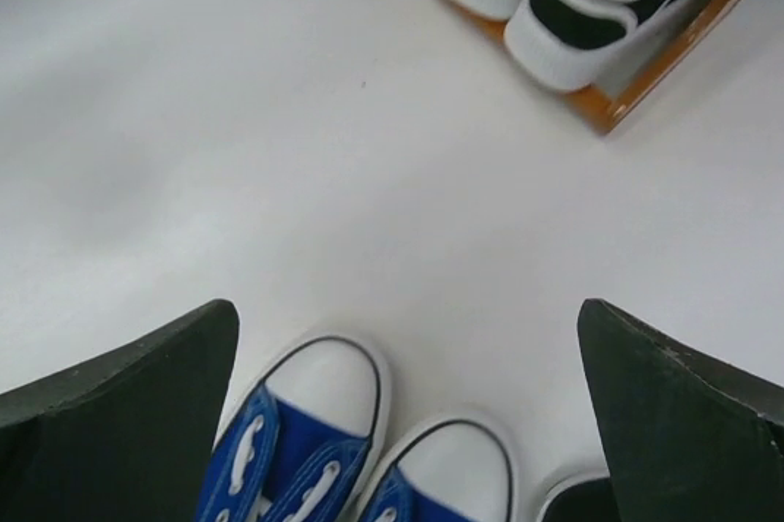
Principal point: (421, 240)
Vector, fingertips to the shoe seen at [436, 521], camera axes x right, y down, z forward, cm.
[1.2, 13.3, 16.2]
